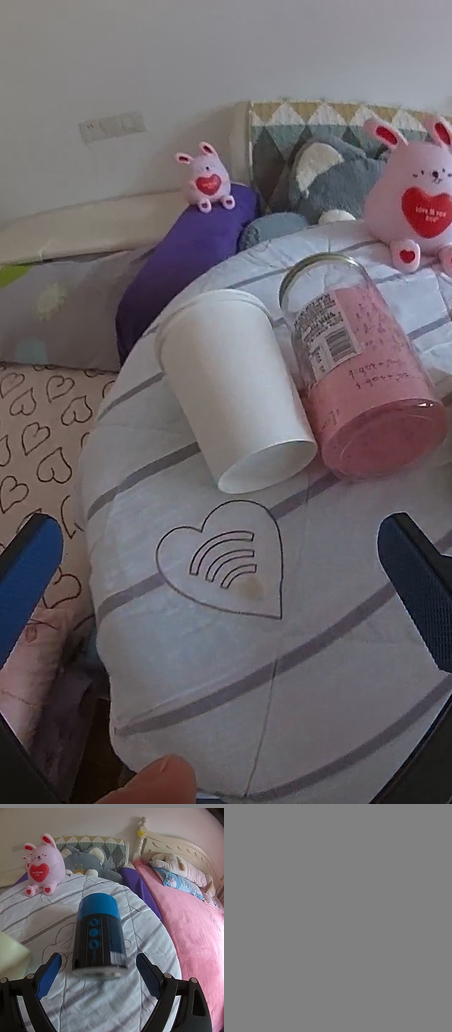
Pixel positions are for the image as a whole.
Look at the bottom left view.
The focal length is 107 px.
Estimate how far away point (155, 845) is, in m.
0.69
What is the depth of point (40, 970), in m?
0.08
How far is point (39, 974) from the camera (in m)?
0.07
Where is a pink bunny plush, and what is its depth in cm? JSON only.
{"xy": [43, 865], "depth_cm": 19.7}
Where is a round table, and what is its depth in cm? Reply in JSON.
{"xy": [109, 1001], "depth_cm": 11.5}
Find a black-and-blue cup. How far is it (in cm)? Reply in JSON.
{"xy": [100, 934], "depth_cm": 11.0}
